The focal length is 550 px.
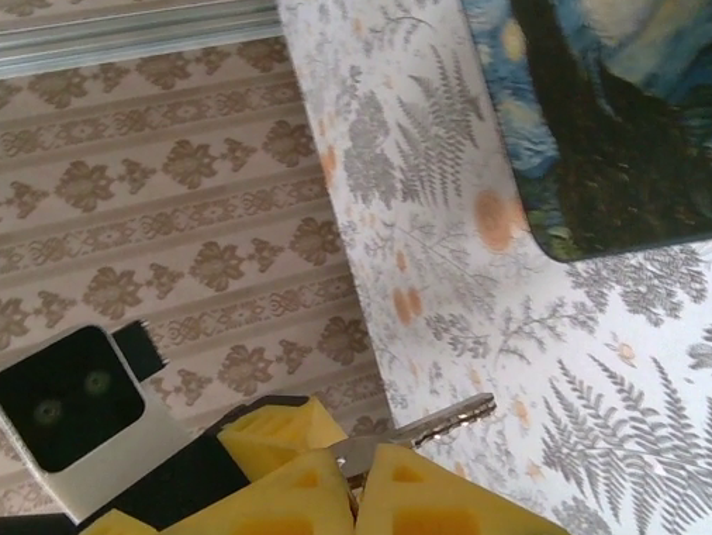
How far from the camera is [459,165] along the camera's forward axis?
362 mm

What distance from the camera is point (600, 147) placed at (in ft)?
0.458

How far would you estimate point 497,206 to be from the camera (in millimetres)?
333

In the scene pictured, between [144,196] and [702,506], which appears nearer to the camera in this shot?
[702,506]

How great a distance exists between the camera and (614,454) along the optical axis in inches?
11.35

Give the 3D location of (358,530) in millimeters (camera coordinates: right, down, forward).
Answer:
(0, 31, 65)

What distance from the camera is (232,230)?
735 mm

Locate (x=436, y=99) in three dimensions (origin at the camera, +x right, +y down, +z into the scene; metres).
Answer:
(0.054, -0.112, 0.368)

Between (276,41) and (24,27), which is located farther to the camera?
(276,41)

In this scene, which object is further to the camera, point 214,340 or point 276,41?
point 276,41

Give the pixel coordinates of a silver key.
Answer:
(446,421)

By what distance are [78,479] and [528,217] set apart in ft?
0.587

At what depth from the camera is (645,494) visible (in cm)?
27.3

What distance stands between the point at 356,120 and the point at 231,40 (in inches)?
12.79

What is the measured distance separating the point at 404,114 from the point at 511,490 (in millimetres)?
298

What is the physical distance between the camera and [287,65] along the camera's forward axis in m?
0.777

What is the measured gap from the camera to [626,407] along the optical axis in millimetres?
269

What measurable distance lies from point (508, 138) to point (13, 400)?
18.6 centimetres
